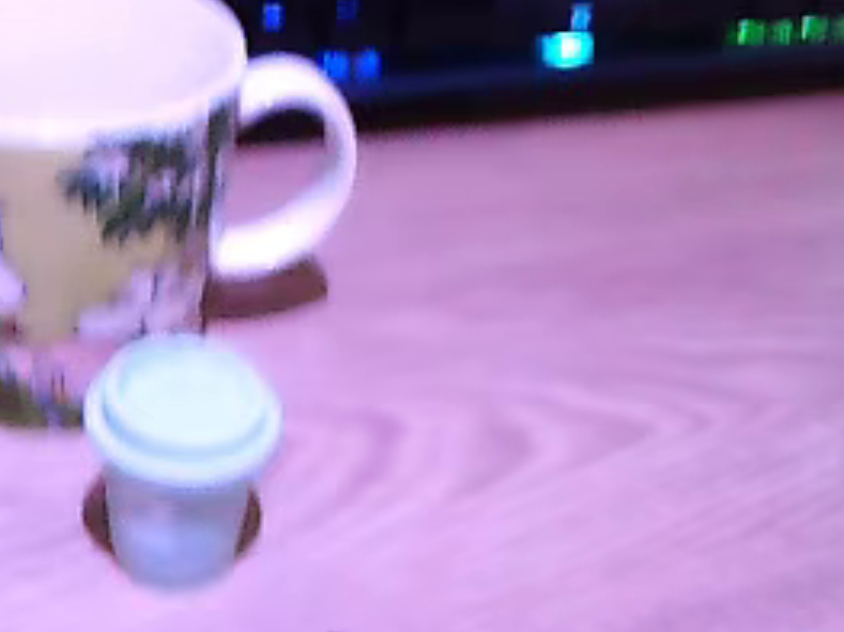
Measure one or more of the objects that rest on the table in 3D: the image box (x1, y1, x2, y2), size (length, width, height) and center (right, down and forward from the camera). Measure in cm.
- miniature white cup: [83, 334, 282, 587], [3.4, 3.3, 4.0], [-4.6, 3.2, 27.6] cm

